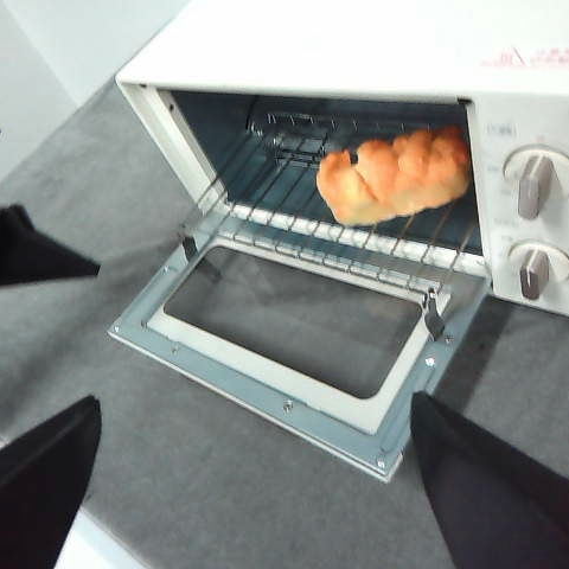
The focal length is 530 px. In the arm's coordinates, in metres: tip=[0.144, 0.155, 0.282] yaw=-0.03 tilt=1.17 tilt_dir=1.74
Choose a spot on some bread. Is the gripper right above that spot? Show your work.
Bread: at (413, 174)
Going straight down, the gripper lands: below the image
Error right in the image ≈ 0.054 m
Error up in the image ≈ 0.240 m
Image right, in the arm's axes = (cos(yaw), sin(yaw)) = (cos(-0.03), sin(-0.03)) = (1.000, -0.030)
Image up, in the arm's axes = (-sin(yaw), cos(yaw)) = (0.030, 1.000)
Move = error right × image right + error up × image up = 0.054 × (1.000, -0.030) + 0.240 × (0.030, 1.000) = (0.061, 0.238) m
New position = tip + move = (0.144, 0.155) + (0.061, 0.238) = (0.205, 0.393) m
Distance to move = √(0.061² + 0.238²) = 0.246 m
Lined up (within 0.02 m)? 0.246 ≥ 0.02, so no
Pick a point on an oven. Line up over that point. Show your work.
Oven: at (307, 317)
Going straight down, the gripper lands: below the image
Error right in the image ≈ -0.063 m
Error up in the image ≈ 0.243 m
Image right, in the arm's axes = (cos(yaw), sin(yaw)) = (cos(-0.03), sin(-0.03)) = (1.000, -0.030)
Image up, in the arm's axes = (-sin(yaw), cos(yaw)) = (0.030, 1.000)
Move = error right × image right + error up × image up = -0.063 × (1.000, -0.030) + 0.243 × (0.030, 1.000) = (-0.056, 0.245) m
New position = tip + move = (0.144, 0.155) + (-0.056, 0.245) = (0.088, 0.400) m
Distance to move = √((-0.056)² + 0.245²) = 0.251 m
Already lined up (within 0.02 m)? 0.251 ≥ 0.02, so no
